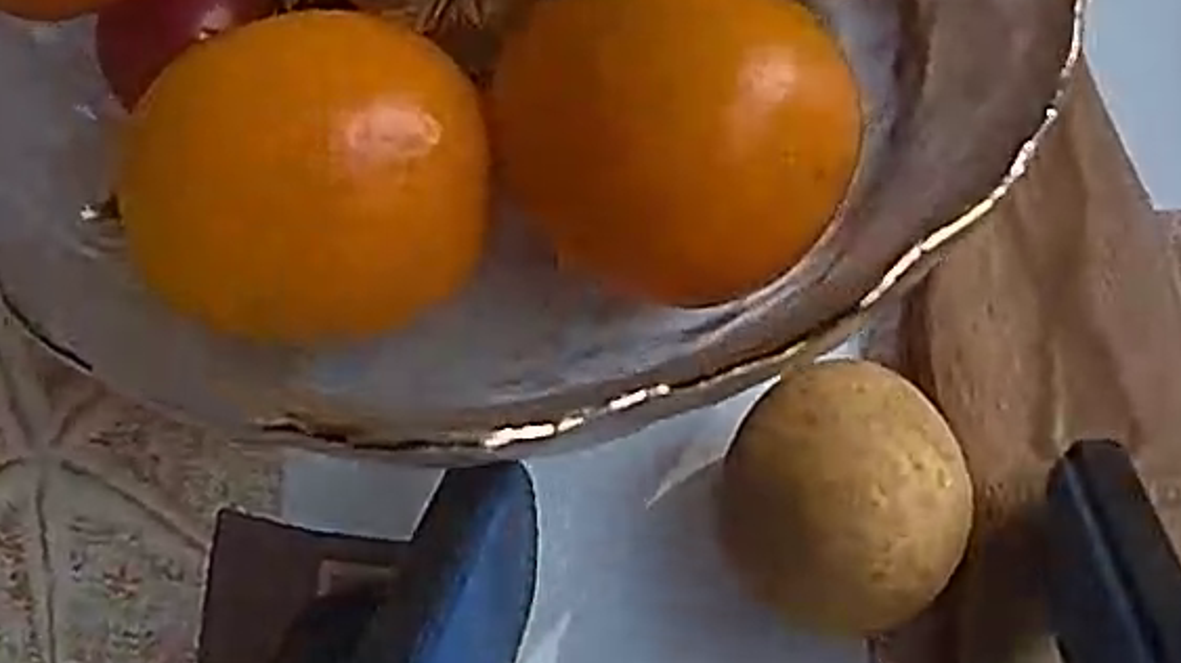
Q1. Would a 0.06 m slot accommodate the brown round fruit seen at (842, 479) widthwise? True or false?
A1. true

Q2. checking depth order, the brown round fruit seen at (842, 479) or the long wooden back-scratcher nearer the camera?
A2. the brown round fruit

